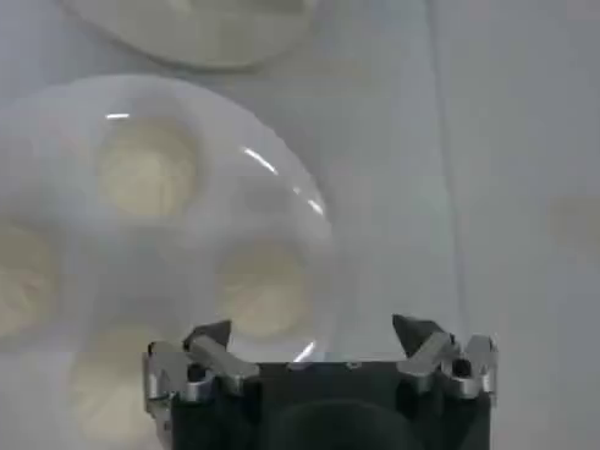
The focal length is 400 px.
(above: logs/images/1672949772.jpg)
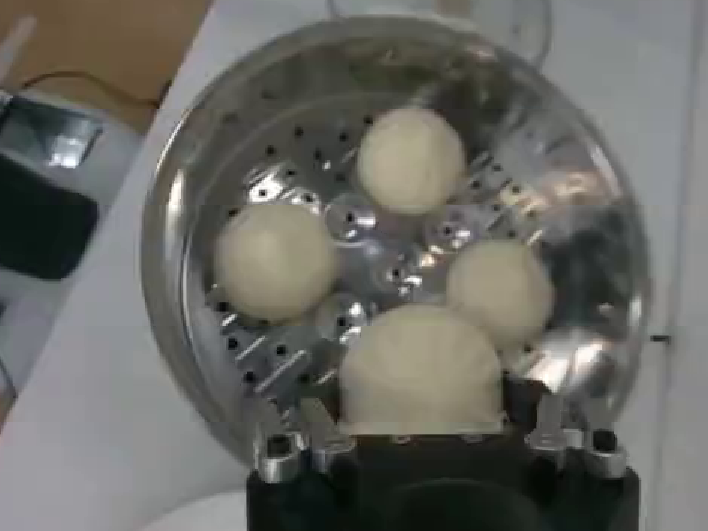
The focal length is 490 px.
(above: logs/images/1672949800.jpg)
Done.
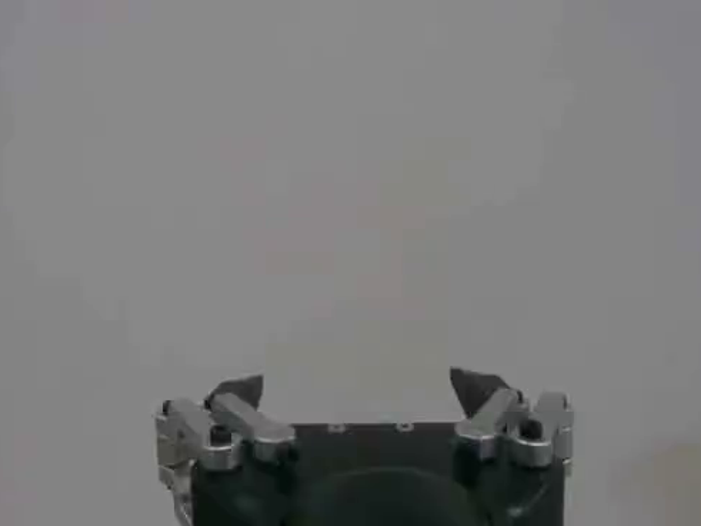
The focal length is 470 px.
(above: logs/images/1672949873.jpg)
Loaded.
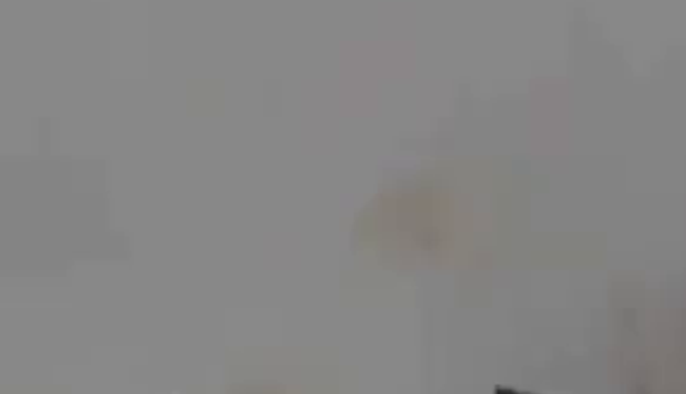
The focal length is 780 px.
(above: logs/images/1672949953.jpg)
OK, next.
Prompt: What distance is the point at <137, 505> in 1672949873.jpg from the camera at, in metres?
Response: roughly 0.417 metres

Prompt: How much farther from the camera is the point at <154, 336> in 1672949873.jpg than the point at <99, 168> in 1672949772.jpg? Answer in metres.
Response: 0.095 metres

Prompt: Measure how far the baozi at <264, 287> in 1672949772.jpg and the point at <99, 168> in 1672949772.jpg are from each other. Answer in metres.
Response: roughly 0.167 metres

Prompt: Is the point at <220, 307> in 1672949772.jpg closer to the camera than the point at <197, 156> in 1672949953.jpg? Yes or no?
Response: yes

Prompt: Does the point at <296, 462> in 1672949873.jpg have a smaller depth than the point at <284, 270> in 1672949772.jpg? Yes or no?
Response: yes

